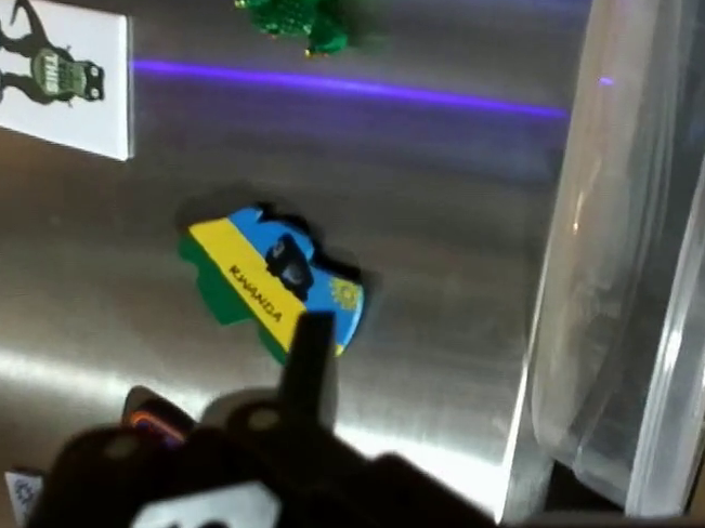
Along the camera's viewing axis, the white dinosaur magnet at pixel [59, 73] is 11.9 in out.
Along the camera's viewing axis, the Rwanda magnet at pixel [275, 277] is 10.7 in out.
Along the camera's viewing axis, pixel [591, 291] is 9.1 in out.
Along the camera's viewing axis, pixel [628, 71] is 8.1 in out.
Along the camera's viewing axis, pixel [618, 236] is 8.8 in out.
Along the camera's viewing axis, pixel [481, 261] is 9.6 in out.
